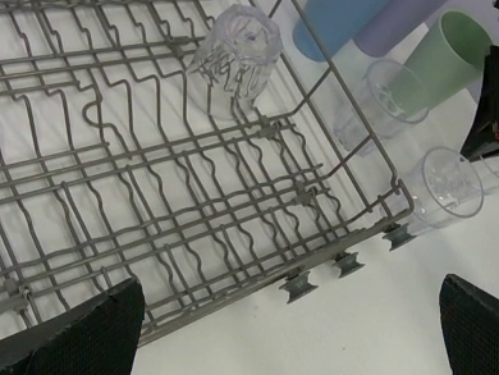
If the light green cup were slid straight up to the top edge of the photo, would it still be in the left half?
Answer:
No
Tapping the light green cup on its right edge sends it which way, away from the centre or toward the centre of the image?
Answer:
Toward the centre
